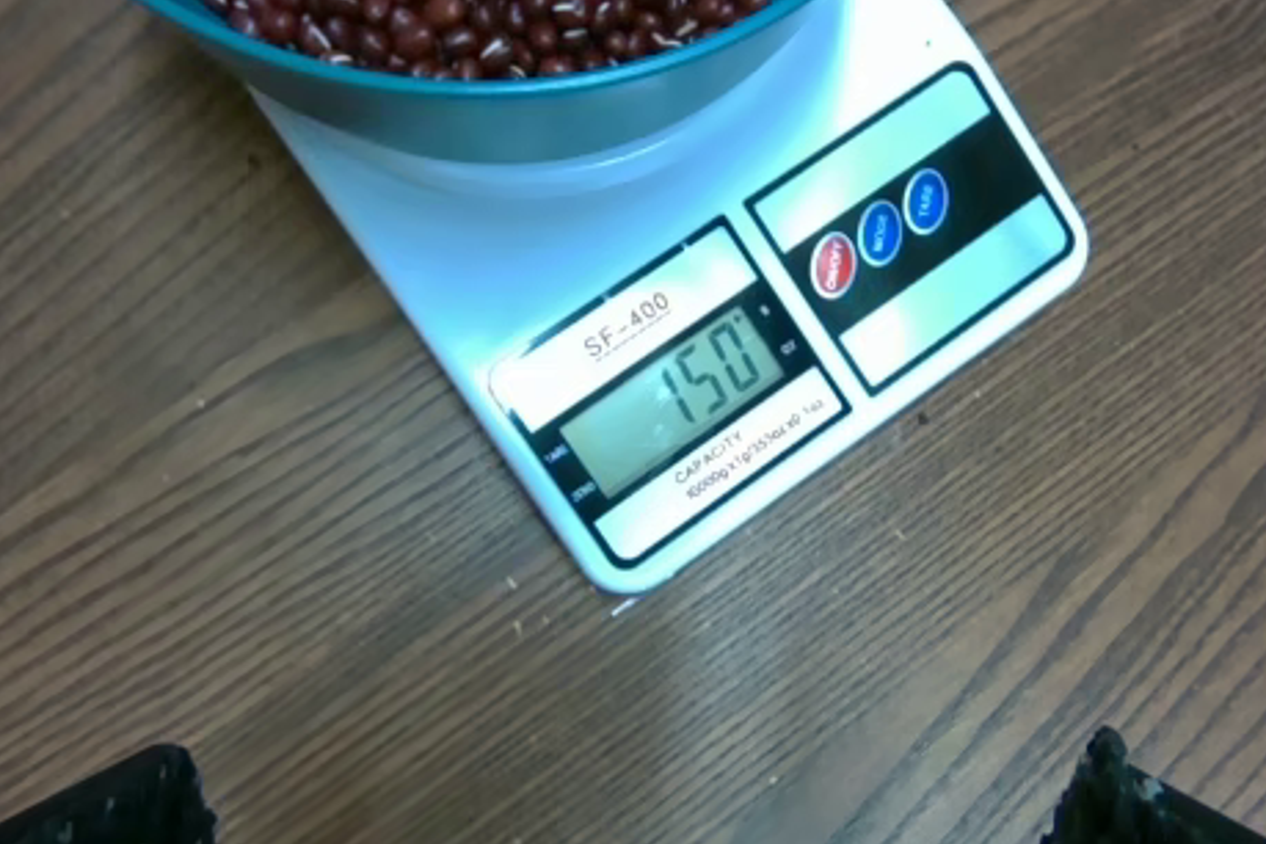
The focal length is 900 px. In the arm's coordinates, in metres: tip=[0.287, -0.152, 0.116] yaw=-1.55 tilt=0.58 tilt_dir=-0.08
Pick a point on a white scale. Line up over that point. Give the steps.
White scale: pixel (690, 299)
Going straight down, the gripper lands at: (609, 680)
Gap right in the image: about 0.017 m
Gap up in the image: about 0.089 m
Image right, in the arm's axes = (cos(yaw), sin(yaw)) = (cos(-1.55), sin(-1.55)) = (0.021, -1.000)
Image up, in the arm's axes = (-sin(yaw), cos(yaw)) = (1.000, 0.021)
Move = gap right * image right + gap up * image up = 0.017 * (0.021, -1.000) + 0.089 * (1.000, 0.021) = (0.089, -0.015) m
Target = tip + move = (0.287, -0.152) + (0.089, -0.015) = (0.376, -0.167) m
Distance to move = sqrt(0.089^2 + (-0.015)^2) = 0.090 m
Already lined up (within 0.02 m)? 0.090 >= 0.02, so no
